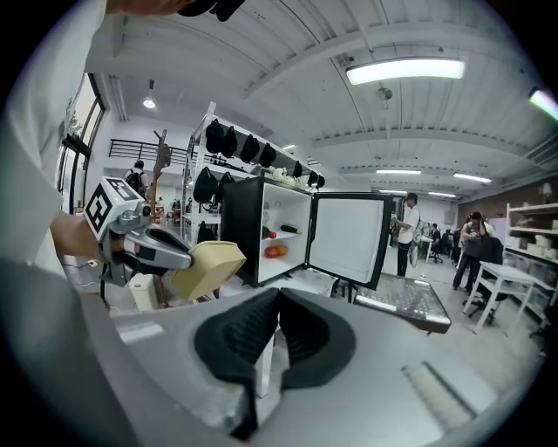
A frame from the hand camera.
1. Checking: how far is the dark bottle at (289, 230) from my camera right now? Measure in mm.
833 millimeters.
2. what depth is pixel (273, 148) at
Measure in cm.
128.0 centimeters.
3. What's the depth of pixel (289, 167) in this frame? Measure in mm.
1895 millimeters.
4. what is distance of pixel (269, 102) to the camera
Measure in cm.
172.4 centimeters.
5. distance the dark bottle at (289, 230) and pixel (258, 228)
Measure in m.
0.357 meters.
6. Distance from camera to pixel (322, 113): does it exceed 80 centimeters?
Yep.
